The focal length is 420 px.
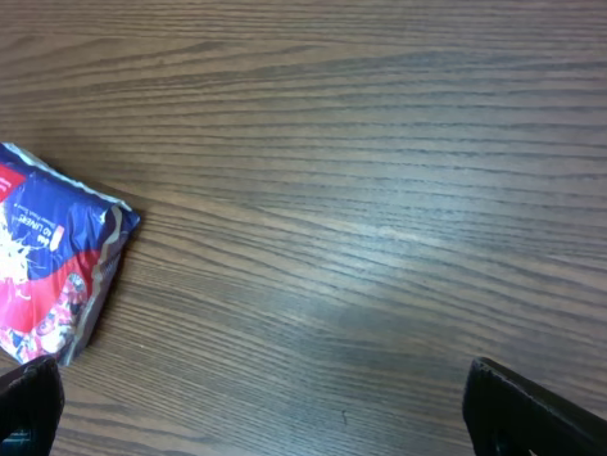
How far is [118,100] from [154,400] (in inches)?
9.25

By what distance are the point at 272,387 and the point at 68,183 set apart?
199mm

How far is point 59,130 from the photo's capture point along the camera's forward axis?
333mm

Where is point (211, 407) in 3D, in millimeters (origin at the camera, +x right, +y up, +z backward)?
(-64, -125, -284)

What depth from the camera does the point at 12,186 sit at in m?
0.26

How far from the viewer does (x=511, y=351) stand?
0.25 metres

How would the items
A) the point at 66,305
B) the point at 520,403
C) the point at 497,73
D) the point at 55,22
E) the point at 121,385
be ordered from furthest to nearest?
the point at 55,22 > the point at 121,385 > the point at 497,73 > the point at 66,305 > the point at 520,403

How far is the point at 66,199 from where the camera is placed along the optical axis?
25.8cm

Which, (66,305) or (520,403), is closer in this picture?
(520,403)

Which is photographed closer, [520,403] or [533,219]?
[520,403]

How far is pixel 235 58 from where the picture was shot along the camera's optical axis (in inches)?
12.12

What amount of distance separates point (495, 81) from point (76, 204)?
278mm

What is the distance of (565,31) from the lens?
0.876 feet

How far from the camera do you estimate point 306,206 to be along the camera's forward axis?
286 millimetres

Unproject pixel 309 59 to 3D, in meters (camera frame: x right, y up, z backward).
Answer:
(0.004, 0.119, -0.296)

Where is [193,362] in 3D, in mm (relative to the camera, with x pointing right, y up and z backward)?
(-79, -96, -289)

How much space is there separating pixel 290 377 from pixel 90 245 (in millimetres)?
156

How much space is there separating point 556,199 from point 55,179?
320 millimetres

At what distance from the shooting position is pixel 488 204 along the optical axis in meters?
0.27

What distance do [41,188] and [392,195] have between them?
0.763 ft

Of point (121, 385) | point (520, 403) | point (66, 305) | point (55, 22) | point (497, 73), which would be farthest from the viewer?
point (55, 22)

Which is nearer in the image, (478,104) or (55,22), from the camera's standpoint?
(478,104)

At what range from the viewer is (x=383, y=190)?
27.7cm
